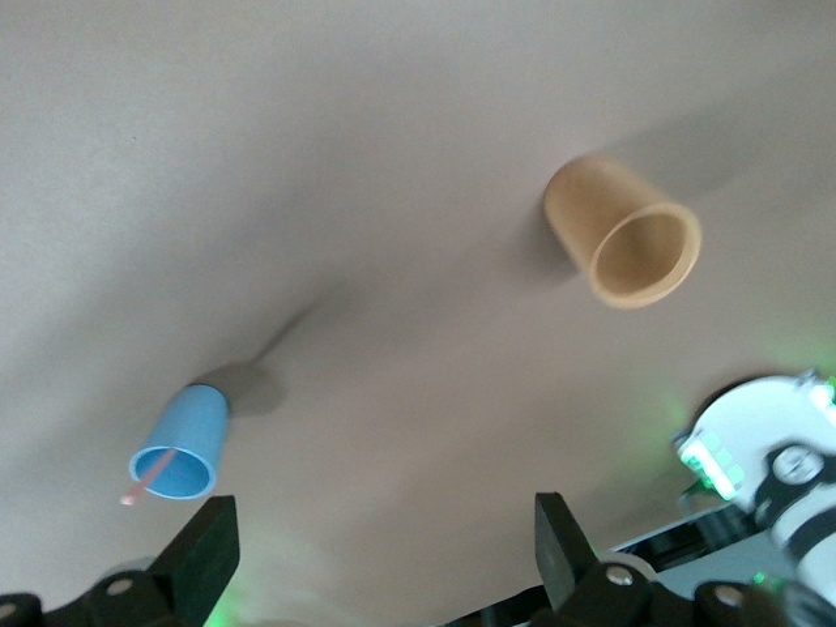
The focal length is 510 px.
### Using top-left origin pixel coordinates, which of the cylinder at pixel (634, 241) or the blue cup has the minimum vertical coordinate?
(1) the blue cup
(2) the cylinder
(2)

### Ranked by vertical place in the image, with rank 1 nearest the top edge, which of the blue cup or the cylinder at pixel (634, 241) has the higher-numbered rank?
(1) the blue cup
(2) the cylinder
(1)

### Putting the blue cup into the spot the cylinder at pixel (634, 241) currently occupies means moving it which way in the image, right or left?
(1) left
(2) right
(2)

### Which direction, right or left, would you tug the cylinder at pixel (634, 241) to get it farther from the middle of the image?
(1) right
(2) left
(1)

